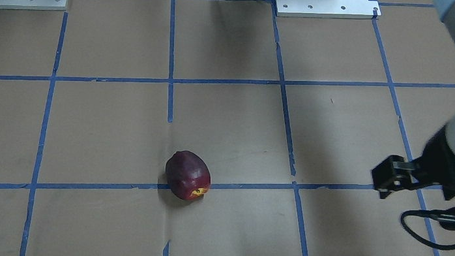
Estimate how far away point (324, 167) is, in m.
0.887
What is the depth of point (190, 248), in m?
0.798
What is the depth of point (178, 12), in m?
1.067
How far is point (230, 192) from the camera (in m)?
0.851
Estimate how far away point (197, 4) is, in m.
1.086
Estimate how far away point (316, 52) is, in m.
1.031
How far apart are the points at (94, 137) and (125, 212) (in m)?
0.169
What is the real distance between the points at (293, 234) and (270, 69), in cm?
36.2
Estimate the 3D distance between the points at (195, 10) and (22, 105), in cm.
44.3
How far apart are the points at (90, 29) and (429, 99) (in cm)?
76.4
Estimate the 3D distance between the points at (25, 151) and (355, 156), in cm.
64.5
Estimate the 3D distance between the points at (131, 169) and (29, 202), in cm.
19.2
